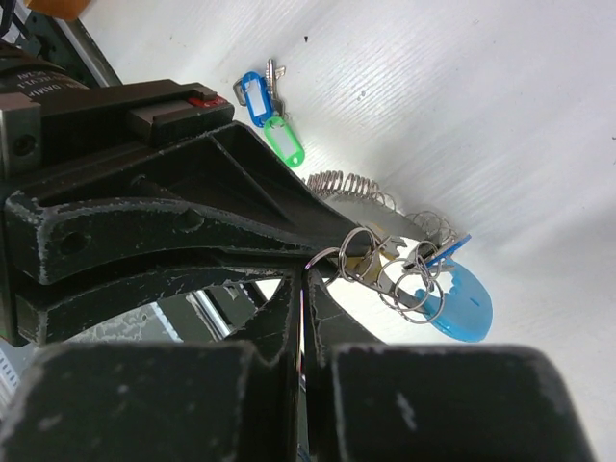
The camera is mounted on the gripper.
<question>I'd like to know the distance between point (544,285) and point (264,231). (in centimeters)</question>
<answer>24.6 centimetres.</answer>
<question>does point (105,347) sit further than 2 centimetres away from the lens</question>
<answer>Yes.</answer>
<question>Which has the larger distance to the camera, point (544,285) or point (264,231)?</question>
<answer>Point (544,285).</answer>
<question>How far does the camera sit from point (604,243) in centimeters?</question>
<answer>26.0 centimetres.</answer>
